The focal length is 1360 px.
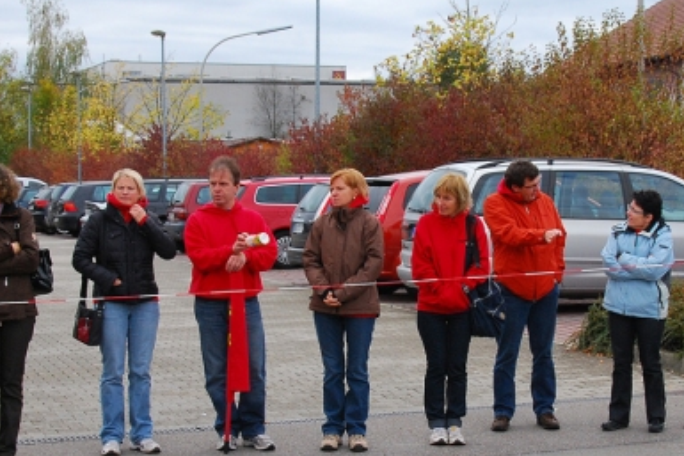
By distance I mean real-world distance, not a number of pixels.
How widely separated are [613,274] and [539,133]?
13.1 m

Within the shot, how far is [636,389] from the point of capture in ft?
36.7

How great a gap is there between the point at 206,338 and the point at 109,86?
2334 inches

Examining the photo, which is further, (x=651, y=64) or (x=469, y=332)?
(x=651, y=64)

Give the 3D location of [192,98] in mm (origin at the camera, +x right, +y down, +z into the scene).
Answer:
(-6928, -6021, 62963)

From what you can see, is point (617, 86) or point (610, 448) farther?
point (617, 86)

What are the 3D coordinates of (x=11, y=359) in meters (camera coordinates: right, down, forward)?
(-2.00, 0.79, 8.22)

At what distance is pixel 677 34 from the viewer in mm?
24819

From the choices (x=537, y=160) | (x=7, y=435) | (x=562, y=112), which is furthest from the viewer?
(x=562, y=112)

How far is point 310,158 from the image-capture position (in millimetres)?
33330

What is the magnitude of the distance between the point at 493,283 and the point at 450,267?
36 cm

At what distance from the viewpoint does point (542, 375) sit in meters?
9.53

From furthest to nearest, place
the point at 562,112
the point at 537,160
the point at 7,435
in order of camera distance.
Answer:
the point at 562,112 → the point at 537,160 → the point at 7,435

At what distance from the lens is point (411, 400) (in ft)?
35.1

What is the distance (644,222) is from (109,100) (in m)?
58.7

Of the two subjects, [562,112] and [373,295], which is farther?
[562,112]

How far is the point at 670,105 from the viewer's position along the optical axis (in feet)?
73.4

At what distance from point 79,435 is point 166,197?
83.7 feet

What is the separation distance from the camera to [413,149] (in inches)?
1063

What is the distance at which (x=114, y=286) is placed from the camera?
28.0 ft

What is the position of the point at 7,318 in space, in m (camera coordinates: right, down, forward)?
(-2.00, 0.54, 8.15)

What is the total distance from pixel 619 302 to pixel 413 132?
59.4ft

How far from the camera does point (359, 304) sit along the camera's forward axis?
8.68 m
